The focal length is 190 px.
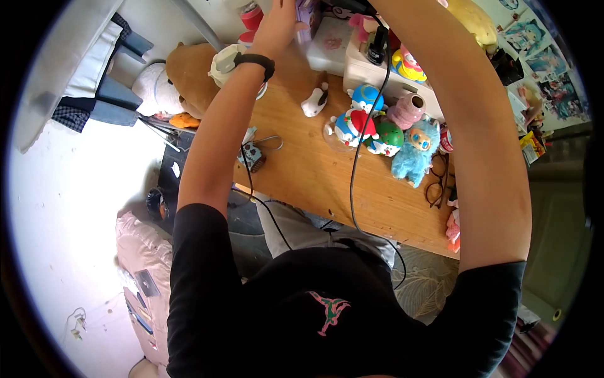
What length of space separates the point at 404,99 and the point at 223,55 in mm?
363

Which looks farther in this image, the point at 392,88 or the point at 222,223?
the point at 392,88

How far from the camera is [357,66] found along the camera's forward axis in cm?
29.5

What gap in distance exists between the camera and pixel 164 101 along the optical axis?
30.75 inches

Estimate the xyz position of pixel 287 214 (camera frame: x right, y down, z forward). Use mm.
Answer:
(-57, 113, 662)

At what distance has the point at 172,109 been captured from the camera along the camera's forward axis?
2.949 ft

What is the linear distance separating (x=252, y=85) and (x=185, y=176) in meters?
0.17

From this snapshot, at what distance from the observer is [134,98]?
1.988ft

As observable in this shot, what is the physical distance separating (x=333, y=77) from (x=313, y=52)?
0.264ft

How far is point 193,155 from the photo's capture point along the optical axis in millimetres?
233

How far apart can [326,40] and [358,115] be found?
22.8 centimetres

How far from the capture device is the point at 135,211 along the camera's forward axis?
100.0 centimetres

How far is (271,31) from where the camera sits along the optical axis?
0.26 meters

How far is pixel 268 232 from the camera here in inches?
25.27

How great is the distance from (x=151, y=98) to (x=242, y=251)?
3.789 feet

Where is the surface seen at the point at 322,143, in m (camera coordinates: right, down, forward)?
(0.041, -0.087, 0.440)

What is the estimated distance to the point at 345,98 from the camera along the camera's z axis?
0.43 metres

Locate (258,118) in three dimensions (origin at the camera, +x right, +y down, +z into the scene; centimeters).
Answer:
(-11.5, -15.8, 46.2)

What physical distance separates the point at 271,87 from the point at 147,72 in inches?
36.53
